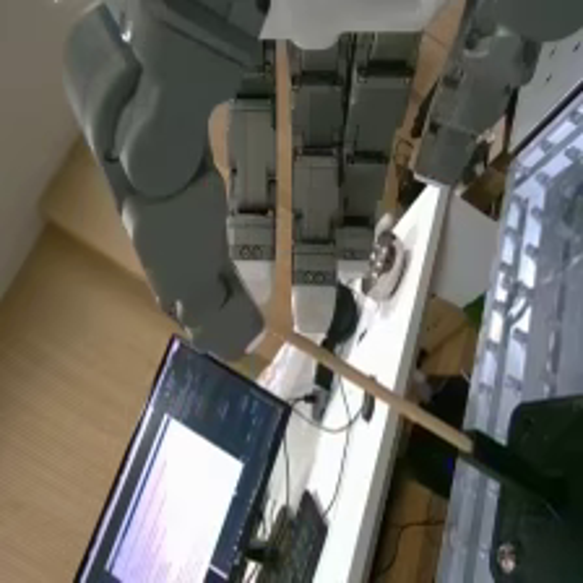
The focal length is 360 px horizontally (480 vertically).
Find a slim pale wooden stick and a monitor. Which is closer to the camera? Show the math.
Slim pale wooden stick: at (412, 412), depth: about 16.1 cm
Monitor: at (186, 501), depth: about 80.8 cm
Depths: 16.1 < 80.8
Answer: slim pale wooden stick
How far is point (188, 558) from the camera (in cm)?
78.3
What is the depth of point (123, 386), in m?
2.443
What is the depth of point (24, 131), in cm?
211.1
